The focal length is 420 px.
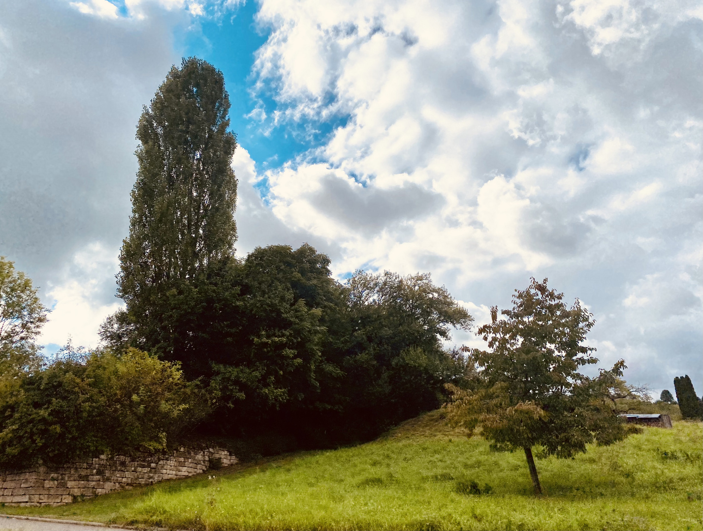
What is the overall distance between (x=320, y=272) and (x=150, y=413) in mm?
16847

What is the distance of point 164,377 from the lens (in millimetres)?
19688

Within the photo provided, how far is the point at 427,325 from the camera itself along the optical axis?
3912cm

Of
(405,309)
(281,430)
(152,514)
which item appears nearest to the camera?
(152,514)

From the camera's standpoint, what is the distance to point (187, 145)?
94.9 ft

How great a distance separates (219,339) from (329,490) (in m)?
13.3

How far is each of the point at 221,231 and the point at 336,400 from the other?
15.7 metres

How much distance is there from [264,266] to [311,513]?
20.4 m

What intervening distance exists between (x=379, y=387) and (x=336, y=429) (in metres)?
4.91

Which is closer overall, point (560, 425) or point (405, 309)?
point (560, 425)

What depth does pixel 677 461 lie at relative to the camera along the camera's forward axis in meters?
16.8

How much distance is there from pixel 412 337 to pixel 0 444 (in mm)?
28692

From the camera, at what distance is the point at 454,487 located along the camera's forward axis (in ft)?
50.9

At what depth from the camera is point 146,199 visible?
26.5 m

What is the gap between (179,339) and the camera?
25.0 m

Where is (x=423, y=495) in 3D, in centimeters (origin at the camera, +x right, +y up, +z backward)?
(237, -757, -1380)

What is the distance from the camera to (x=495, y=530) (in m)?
9.09

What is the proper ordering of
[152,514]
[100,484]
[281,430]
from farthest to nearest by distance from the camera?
[281,430] → [100,484] → [152,514]

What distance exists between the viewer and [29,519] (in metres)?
12.4

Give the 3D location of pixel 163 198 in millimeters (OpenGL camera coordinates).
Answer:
(-11666, 4174, -26109)

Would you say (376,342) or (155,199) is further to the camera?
(376,342)

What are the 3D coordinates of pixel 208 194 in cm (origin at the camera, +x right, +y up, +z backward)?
(-964, 478, -2844)

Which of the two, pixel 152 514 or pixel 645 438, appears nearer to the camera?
pixel 152 514
